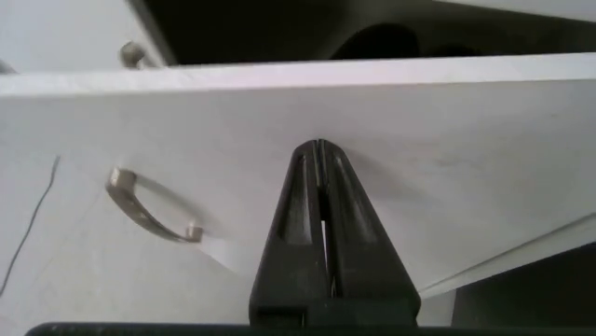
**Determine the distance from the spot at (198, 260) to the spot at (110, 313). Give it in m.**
0.278 m

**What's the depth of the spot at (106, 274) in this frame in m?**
0.889 m

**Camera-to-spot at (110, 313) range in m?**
0.848 m

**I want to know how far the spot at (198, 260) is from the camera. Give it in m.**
0.885 m

